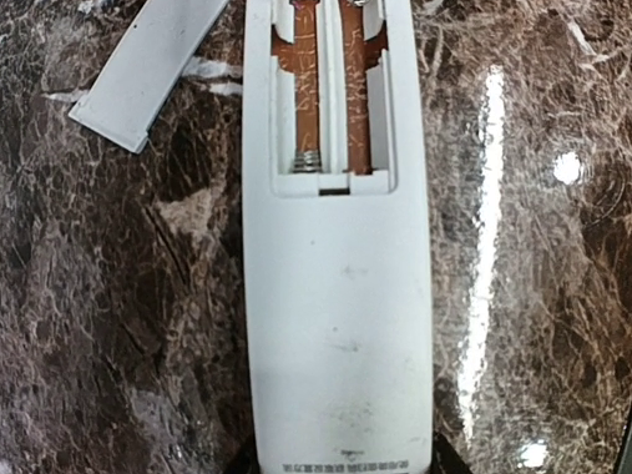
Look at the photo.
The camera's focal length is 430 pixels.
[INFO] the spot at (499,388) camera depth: 9.4 cm
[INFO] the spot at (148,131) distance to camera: 10.4 cm
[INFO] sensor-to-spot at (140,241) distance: 10.3 cm
